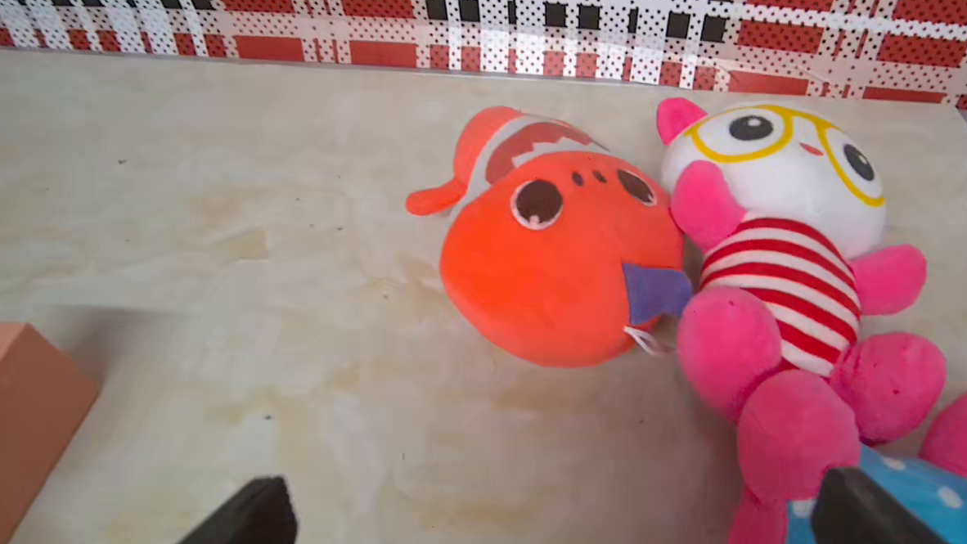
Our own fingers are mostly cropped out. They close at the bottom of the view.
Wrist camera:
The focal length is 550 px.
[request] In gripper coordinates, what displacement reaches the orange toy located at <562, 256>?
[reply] 0.2 in to the right, 1.3 in down, 5.4 in forward
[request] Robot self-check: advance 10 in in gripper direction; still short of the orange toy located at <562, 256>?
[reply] no
